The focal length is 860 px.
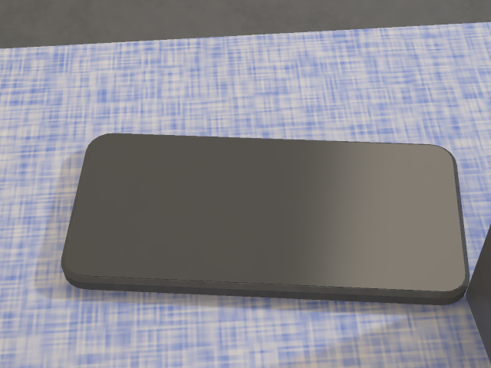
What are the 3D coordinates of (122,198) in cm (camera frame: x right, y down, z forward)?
(-4.9, 0.6, 34.3)

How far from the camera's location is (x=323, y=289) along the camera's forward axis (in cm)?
31.7

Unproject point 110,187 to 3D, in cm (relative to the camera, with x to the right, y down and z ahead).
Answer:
(-5.4, 0.1, 34.7)

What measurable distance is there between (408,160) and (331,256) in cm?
5.8

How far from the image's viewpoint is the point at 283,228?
1.092 ft

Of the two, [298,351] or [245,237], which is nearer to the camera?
[298,351]

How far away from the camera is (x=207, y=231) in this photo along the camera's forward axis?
0.333 m

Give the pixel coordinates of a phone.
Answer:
[268,219]

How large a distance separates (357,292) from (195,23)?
3.574 feet

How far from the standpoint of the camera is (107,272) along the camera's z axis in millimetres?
322

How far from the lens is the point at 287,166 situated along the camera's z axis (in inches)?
13.85

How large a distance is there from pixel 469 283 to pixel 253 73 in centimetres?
14.1

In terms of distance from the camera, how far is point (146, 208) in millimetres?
340

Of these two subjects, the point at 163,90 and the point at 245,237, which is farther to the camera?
the point at 163,90

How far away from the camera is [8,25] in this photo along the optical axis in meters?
1.362

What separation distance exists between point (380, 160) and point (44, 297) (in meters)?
0.144

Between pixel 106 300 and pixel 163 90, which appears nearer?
pixel 106 300

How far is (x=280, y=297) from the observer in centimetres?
32.1
